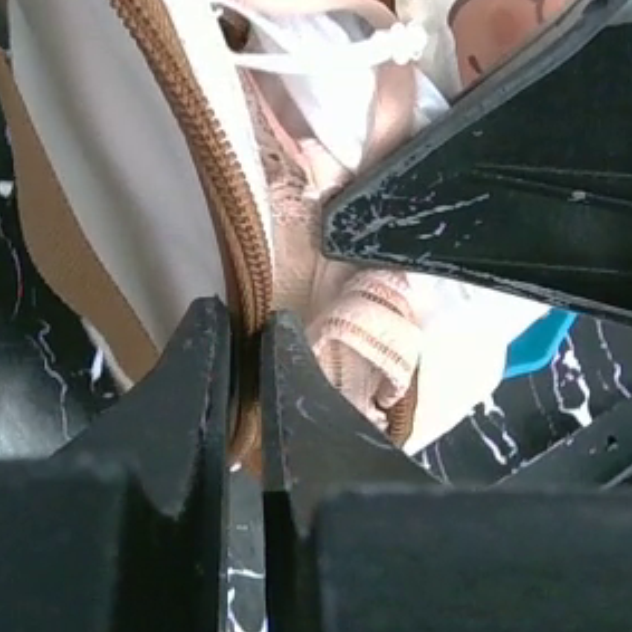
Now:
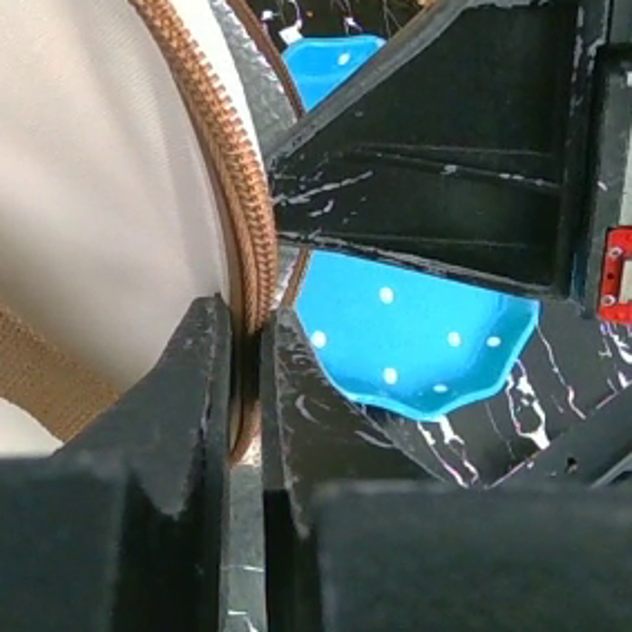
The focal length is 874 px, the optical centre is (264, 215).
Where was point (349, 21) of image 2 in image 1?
out of view
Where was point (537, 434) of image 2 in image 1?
[579, 410]
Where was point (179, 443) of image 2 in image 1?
on the gripper
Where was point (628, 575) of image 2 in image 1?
on the gripper
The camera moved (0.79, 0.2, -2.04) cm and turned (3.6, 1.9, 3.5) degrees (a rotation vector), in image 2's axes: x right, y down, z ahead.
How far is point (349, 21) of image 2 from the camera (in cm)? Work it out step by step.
Match in image 1: out of view, so can't triangulate
Depth: about 49.2 cm
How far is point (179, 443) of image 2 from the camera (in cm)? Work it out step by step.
Match in image 1: it moves with the camera, so can't triangulate
Depth: about 8.7 cm
